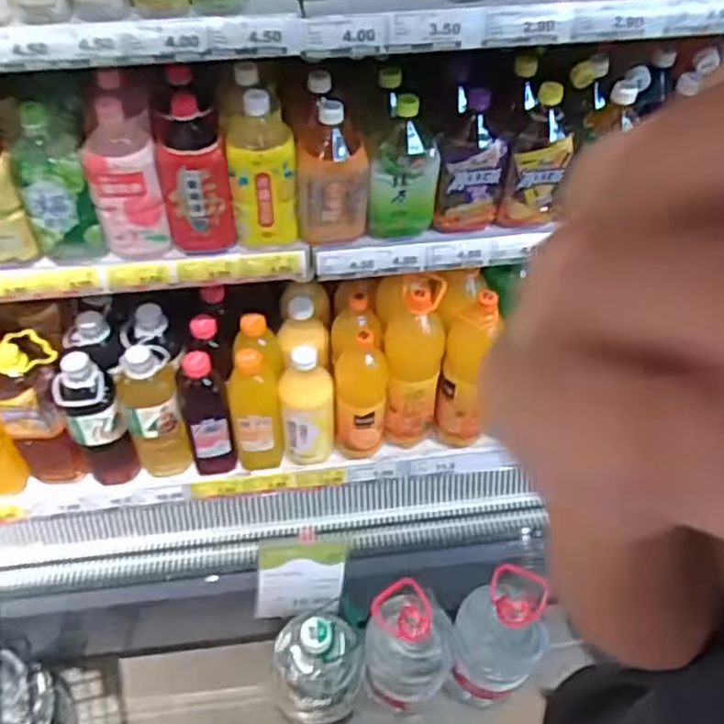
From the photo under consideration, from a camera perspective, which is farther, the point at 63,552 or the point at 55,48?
the point at 63,552

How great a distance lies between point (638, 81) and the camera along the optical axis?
92.1 centimetres

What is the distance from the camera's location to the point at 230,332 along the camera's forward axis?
122.0 centimetres

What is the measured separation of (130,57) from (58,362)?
0.469 meters

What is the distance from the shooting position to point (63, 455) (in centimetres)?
113.9

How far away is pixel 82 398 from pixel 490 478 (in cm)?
73.6

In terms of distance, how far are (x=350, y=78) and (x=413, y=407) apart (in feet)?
1.754

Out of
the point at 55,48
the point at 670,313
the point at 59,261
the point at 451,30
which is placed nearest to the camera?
the point at 670,313

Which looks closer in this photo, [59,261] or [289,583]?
[59,261]

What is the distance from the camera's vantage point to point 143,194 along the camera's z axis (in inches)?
33.44

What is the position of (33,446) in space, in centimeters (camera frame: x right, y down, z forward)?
(-55.7, 14.3, 113.1)

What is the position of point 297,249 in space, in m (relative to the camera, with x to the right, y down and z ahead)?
(-0.091, -0.160, 0.967)

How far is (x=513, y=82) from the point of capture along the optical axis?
3.093ft

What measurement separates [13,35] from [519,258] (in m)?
0.709

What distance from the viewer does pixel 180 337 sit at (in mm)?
1114

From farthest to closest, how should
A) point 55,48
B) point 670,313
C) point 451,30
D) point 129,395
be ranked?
point 129,395
point 451,30
point 55,48
point 670,313

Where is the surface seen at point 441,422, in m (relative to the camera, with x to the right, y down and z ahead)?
(0.139, 0.106, 1.206)

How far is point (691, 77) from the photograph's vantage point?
0.924 meters

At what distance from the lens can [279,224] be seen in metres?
0.933

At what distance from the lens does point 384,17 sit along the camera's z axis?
0.724m

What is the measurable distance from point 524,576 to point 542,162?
2.214 ft

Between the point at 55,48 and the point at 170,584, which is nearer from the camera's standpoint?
the point at 55,48
